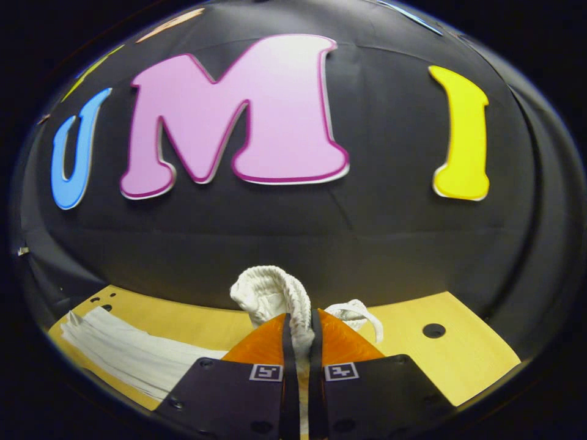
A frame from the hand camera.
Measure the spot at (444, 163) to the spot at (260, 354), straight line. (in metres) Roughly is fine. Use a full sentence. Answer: Measured in 3D, the distance from the spot at (444, 163) to the spot at (260, 354) is 0.45 m.
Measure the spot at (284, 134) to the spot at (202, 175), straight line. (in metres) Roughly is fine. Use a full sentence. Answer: Measured in 3D, the distance from the spot at (284, 134) to the spot at (202, 175) is 0.16 m.
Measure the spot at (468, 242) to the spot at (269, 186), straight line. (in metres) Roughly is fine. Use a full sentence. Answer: Measured in 3D, the distance from the spot at (468, 242) to the spot at (269, 186) is 0.55 m.
